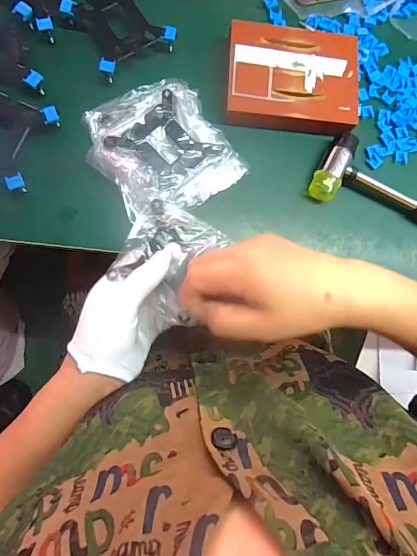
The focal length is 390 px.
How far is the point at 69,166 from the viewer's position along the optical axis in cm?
38.8

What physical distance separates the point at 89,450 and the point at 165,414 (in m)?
0.056

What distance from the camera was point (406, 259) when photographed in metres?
0.422

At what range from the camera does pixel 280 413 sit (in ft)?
0.848

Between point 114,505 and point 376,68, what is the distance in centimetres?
48.7

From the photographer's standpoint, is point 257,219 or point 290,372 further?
point 257,219

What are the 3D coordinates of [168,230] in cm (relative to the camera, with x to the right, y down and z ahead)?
(-3.7, -4.5, 35.7)

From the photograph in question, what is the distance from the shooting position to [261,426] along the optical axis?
10.27 inches

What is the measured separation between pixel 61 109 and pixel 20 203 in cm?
10.4

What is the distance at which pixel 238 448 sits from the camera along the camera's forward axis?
25.4 cm

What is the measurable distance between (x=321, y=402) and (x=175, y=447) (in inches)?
4.18

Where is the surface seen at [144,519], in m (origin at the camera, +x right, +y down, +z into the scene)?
(-0.033, 0.124, 0.211)

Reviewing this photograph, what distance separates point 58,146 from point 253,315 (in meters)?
0.264

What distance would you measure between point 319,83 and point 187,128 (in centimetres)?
14.7

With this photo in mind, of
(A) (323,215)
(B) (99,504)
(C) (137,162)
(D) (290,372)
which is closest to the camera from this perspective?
(B) (99,504)

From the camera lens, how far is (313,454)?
225 millimetres

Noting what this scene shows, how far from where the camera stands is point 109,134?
37.2 cm

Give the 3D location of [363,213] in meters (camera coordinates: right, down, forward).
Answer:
(0.171, -0.071, 0.419)

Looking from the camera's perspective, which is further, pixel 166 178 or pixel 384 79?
pixel 384 79

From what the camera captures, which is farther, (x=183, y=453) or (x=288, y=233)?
(x=288, y=233)

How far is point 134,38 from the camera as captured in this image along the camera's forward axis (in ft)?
1.251

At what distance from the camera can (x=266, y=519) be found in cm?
19.8

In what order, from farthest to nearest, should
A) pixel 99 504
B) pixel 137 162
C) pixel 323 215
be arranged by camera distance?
pixel 323 215
pixel 137 162
pixel 99 504
